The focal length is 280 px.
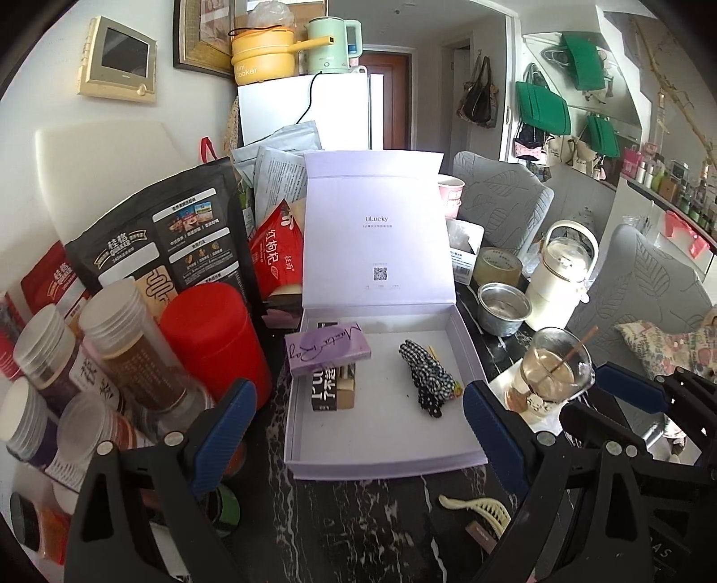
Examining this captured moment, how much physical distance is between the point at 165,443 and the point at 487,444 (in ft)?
0.36

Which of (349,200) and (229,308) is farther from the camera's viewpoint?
(349,200)

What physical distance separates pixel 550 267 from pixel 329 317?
0.35 metres

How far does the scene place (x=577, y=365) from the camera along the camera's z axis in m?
0.25

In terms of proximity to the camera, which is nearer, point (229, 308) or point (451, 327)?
point (229, 308)

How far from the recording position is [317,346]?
0.977 feet

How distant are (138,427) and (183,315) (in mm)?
122

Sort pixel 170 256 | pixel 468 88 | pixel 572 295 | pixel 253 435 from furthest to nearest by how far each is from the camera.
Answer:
pixel 468 88, pixel 572 295, pixel 253 435, pixel 170 256

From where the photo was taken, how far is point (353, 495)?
0.798ft

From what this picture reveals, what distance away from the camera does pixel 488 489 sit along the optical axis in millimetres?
233

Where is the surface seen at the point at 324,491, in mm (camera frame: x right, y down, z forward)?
(-36, 203, 246)

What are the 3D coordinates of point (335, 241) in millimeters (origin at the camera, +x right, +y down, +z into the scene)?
(-32, -93, 404)

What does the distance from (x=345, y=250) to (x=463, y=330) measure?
205mm

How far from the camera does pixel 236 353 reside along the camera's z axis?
0.26 meters

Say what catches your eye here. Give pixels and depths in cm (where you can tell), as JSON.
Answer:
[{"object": "black box", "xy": [325, 390], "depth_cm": 27.3}, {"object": "open pale lilac box", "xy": [475, 359], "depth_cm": 31.8}, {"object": "stick", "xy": [579, 345], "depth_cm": 24.9}, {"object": "steel bowl", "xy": [504, 310]}, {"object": "white jug", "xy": [563, 278], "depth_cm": 33.4}, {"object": "tape roll", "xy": [498, 267], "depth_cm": 51.0}]

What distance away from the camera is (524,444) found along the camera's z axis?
0.06 metres

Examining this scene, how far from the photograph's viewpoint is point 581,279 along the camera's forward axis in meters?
0.33

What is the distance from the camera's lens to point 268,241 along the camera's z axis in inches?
16.39
